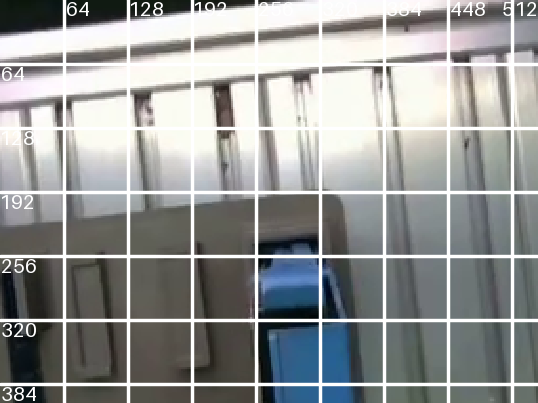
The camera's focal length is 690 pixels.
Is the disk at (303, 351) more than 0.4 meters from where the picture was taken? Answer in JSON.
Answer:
{"value": false}
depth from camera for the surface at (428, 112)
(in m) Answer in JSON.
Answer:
{"value_m": 0.337}
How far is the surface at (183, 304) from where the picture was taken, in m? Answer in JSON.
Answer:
{"value_m": 0.327}
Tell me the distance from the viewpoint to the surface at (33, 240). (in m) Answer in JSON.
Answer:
{"value_m": 0.338}
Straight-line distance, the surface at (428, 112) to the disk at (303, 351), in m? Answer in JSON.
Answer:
{"value_m": 0.190}
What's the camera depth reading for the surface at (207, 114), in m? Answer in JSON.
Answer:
{"value_m": 0.342}
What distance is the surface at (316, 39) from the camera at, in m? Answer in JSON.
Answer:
{"value_m": 0.341}
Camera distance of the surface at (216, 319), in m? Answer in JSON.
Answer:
{"value_m": 0.332}
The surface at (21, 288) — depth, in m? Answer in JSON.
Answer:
{"value_m": 0.316}
